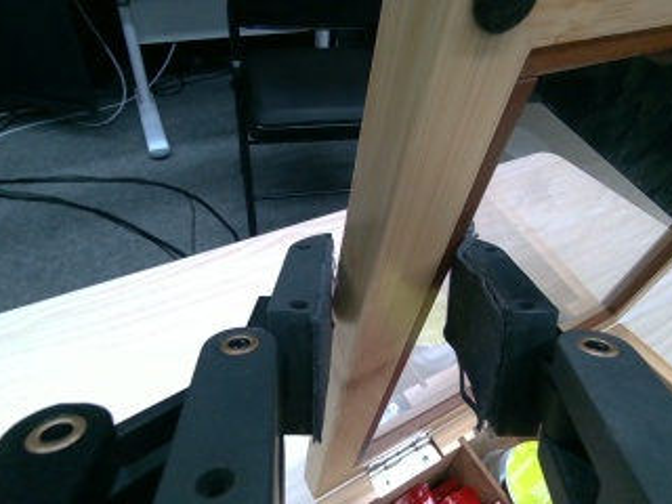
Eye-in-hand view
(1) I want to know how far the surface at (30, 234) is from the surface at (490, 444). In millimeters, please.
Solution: roughly 1452 millimeters
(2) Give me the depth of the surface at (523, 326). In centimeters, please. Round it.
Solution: roughly 7 centimeters
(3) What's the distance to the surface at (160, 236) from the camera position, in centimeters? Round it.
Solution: roughly 136 centimeters
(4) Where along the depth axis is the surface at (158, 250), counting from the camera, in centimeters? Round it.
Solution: roughly 132 centimeters
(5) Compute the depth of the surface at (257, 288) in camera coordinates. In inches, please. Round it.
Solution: roughly 16 inches
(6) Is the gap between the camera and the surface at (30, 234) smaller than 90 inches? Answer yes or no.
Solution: yes
